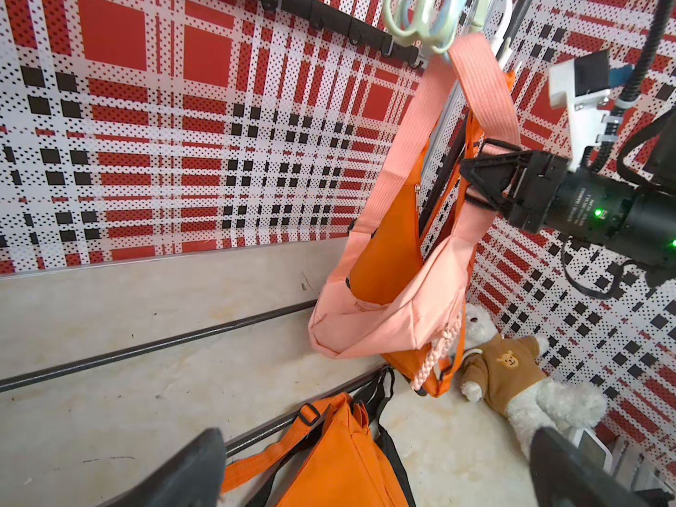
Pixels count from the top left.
Operator: For the next grasp on the bag at pixel (407,327), shift left or shift right?
Robot: With respect to the fingers, the bag at pixel (407,327) is located on the right.
Operator: Estimate depth: the bag at pixel (407,327).
Robot: The camera is separated from the bag at pixel (407,327) by 0.347 m.
